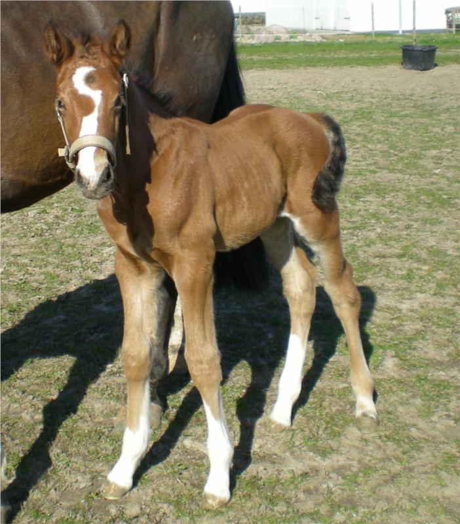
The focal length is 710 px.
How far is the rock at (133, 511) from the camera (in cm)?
277.7
